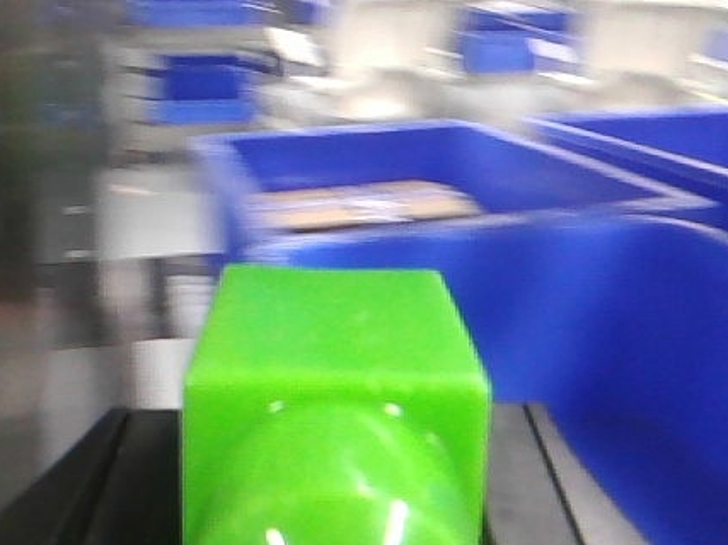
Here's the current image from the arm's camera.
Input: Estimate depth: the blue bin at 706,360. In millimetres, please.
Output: 601 mm.
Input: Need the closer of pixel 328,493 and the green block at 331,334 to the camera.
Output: Pixel 328,493.
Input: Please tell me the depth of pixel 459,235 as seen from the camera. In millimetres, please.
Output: 594 mm.
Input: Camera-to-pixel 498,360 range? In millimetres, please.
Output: 616 mm.
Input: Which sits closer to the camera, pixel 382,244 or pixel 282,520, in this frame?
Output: Pixel 282,520.
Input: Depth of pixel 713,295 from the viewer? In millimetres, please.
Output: 592 mm.
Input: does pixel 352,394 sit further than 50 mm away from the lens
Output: Yep.
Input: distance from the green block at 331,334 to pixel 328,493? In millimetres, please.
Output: 24 mm.
